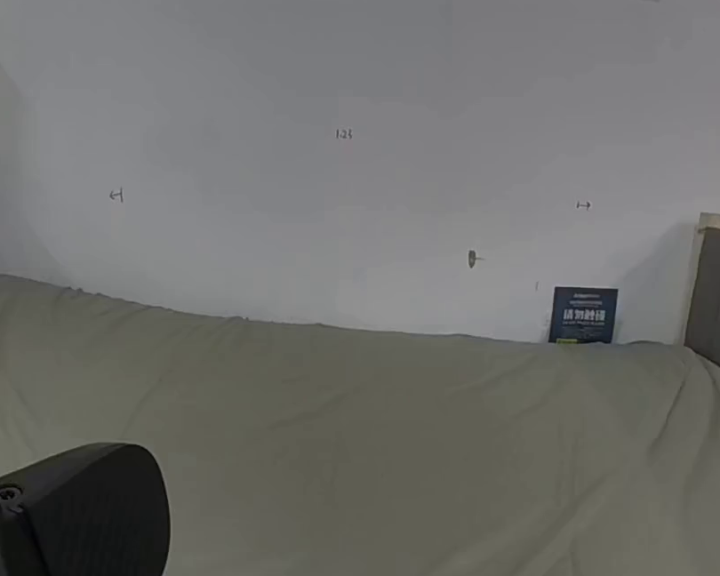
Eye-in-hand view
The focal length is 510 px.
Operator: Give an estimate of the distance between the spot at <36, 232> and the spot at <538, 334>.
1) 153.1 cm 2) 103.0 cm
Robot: 1
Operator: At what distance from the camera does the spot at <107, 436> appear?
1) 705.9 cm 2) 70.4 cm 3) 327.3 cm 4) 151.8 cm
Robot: 2
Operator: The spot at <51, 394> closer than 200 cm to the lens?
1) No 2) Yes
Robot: 2
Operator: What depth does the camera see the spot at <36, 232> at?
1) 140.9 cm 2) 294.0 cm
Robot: 1
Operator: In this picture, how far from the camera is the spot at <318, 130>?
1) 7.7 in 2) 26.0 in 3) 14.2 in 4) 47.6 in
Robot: 4
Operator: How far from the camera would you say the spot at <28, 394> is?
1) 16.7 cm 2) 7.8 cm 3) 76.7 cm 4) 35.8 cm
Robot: 3
